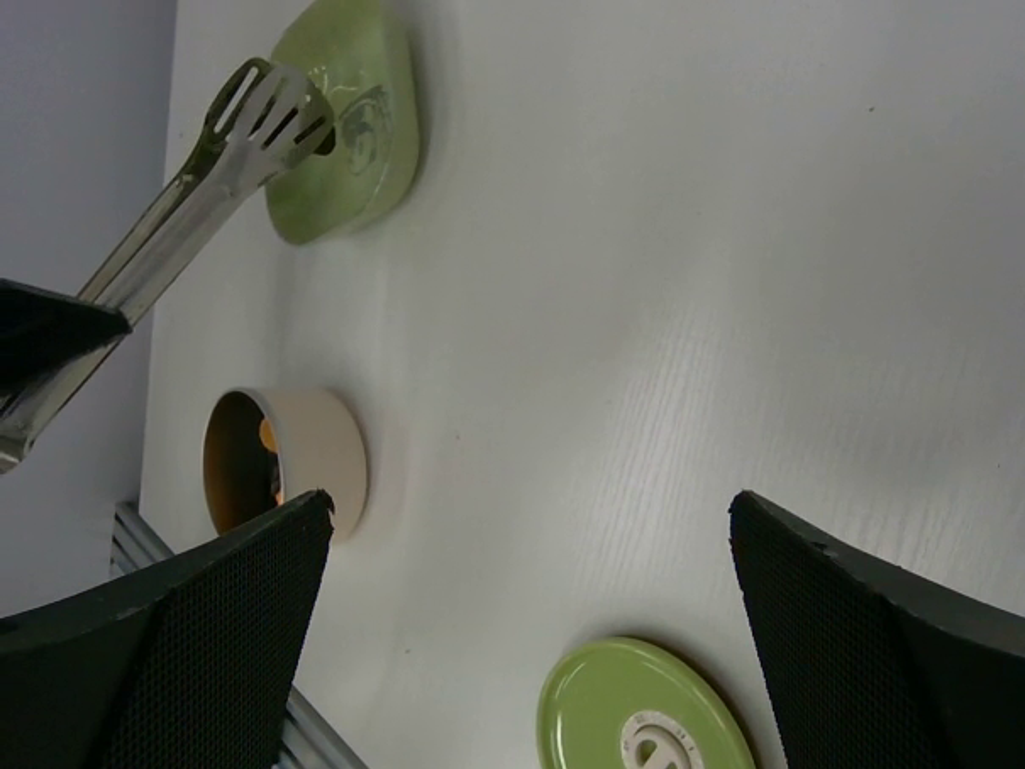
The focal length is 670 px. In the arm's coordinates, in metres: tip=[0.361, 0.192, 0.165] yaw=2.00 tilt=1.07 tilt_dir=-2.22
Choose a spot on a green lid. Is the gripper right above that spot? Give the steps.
Green lid: pixel (637, 737)
Spot straight below the gripper: (775, 466)
Error right in the image ≈ -0.060 m
Error up in the image ≈ -0.127 m
Image right, in the arm's axes = (cos(yaw), sin(yaw)) = (cos(2.00), sin(2.00)) = (-0.416, 0.909)
Image up, in the arm's axes = (-sin(yaw), cos(yaw)) = (-0.909, -0.416)
Move = error right × image right + error up × image up = -0.060 × (-0.416, 0.909) + (-0.127) × (-0.909, -0.416) = (0.140, -0.002) m
New position = tip + move = (0.361, 0.192) + (0.140, -0.002) = (0.501, 0.190) m
Distance to move = √(0.140² + (-0.002)²) = 0.140 m
Lined up (within 0.02 m)? 0.140 ≥ 0.02, so no
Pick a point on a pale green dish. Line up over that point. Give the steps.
Pale green dish: pixel (348, 43)
Spot straight below the gripper: (775, 466)
Error right in the image ≈ -0.271 m
Error up in the image ≈ 0.260 m
Image right, in the arm's axes = (cos(yaw), sin(yaw)) = (cos(2.00), sin(2.00)) = (-0.416, 0.909)
Image up, in the arm's axes = (-sin(yaw), cos(yaw)) = (-0.909, -0.416)
Move = error right × image right + error up × image up = -0.271 × (-0.416, 0.909) + 0.260 × (-0.909, -0.416) = (-0.124, -0.354) m
New position = tip + move = (0.361, 0.192) + (-0.124, -0.354) = (0.237, -0.162) m
Distance to move = √((-0.124)² + (-0.354)²) = 0.375 m
Lined up to begin with (within 0.02 m)? 0.375 ≥ 0.02, so no
